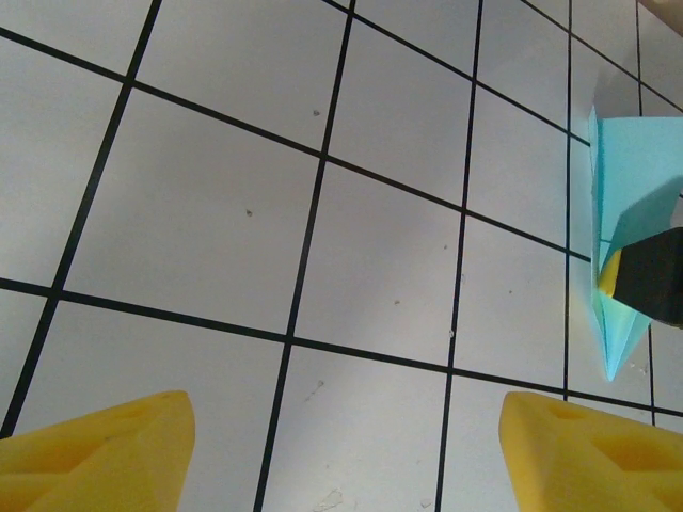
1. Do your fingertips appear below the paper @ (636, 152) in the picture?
yes
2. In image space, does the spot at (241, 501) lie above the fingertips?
no
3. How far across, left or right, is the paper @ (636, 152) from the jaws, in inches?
9.5 in right
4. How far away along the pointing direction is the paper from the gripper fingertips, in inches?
11.0 in
